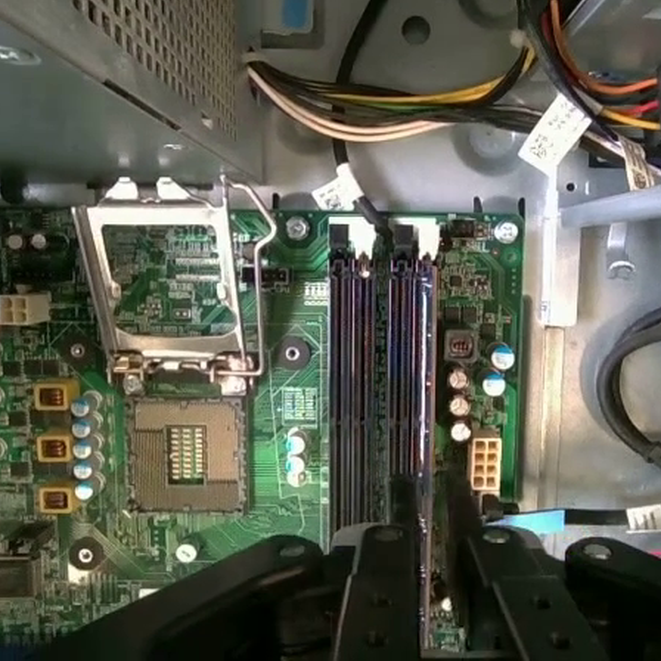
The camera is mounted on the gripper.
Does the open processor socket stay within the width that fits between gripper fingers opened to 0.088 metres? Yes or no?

yes

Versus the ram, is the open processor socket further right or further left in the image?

left

